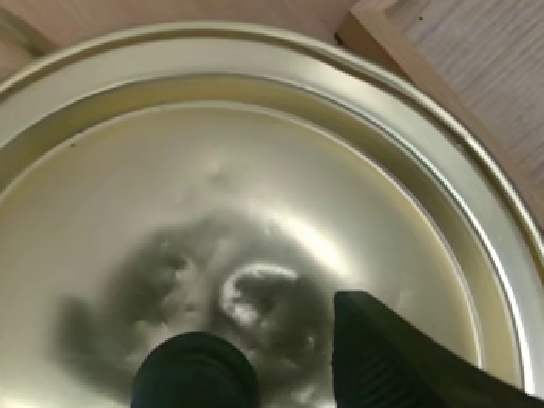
1. How far into the scene is the spot at pixel (326, 98), counting from the camera? In m, please.
approx. 0.145 meters
2. The spot at pixel (61, 354) is how far from the camera? In m, please.
approx. 0.138 meters
3. So how far away from us is the spot at pixel (384, 340) in this picture? In m, please.
approx. 0.092 meters
4. How far would I have to move to get from the spot at pixel (326, 98) to the spot at pixel (384, 340) in a straight line? In m, please.
approx. 0.070 meters
5. please estimate depth for the spot at pixel (441, 167)
In m, please.
approx. 0.146 meters
6. depth from camera for the spot at pixel (430, 158)
In m, please.
approx. 0.146 meters
